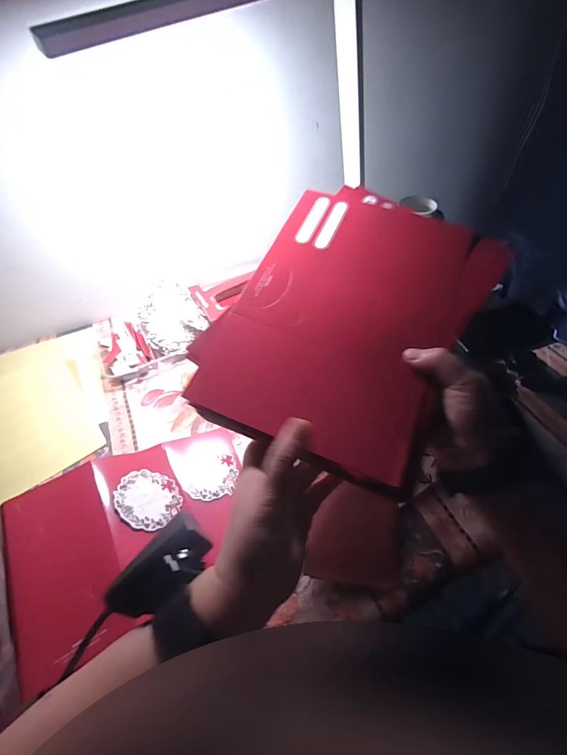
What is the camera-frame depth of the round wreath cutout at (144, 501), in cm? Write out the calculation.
Edges: (112, 500), (183, 500)
Physical span parallel to the image plane ≈ 7.6 cm
Span in pixels = 183 - 112 = 71 px
Focal length ≈ 350 px
Depth = focal length × physical span / span in pixels = 350 × 7.6 / 71 = 37.5 cm
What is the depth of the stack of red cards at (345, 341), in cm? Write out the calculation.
Edges: (362, 188), (252, 438)
Physical span parallel to the image plane ≈ 24.0 cm
Span in pixels = √((362 - 252)² + (438 - 188)²) = 273 px
Depth = focal length × physical span / span in pixels = 350 × 24.0 / 273 = 30.8 cm
